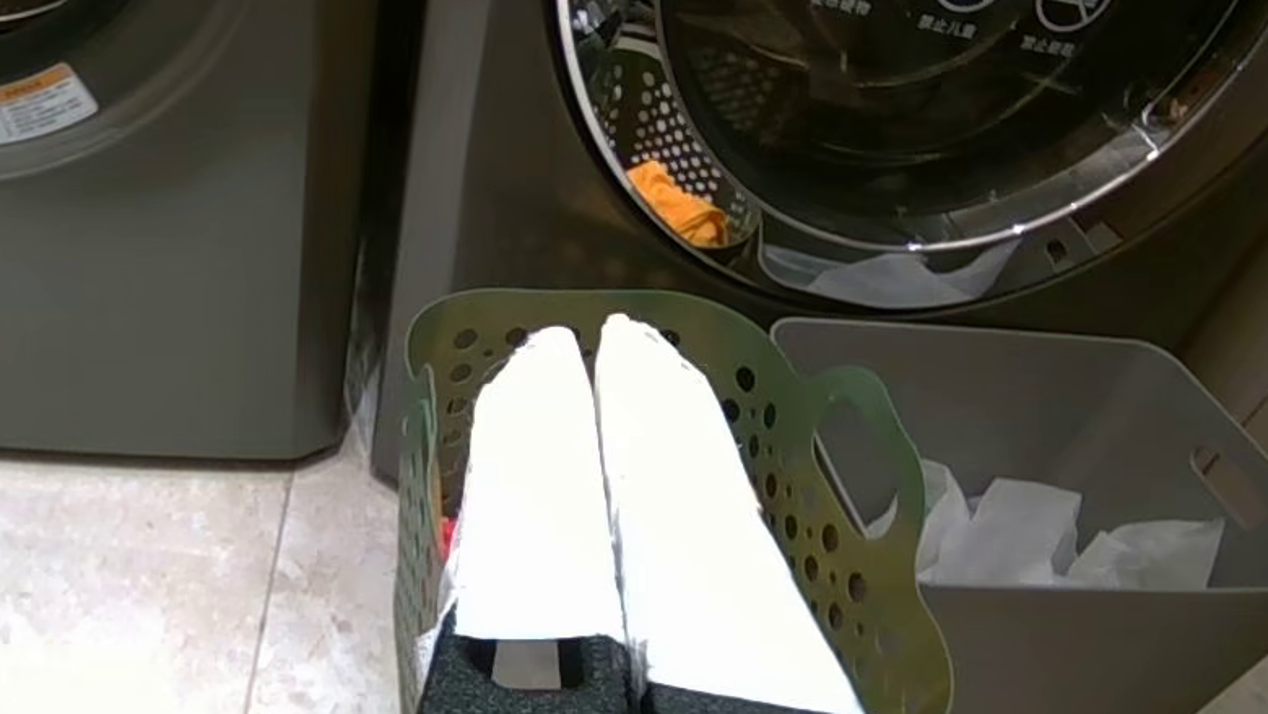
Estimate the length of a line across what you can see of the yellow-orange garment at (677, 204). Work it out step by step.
True size ≈ 9.5 cm
Edge pixels: (631, 167), (725, 243)
Size in pixels = √((725 - 631)² + (243 - 167)²) = 121 px
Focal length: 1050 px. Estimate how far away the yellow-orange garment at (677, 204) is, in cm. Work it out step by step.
Distance from the camera = focal length × true size / size in pixels = 1050 × 9.5 / 121 = 82.4 cm
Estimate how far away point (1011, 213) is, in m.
0.788
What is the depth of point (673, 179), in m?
0.772
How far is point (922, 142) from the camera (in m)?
0.785
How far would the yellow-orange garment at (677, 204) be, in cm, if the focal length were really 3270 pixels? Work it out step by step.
Distance from the camera = focal length × true size / size in pixels = 3270 × 9.5 / 121 = 256.7 cm
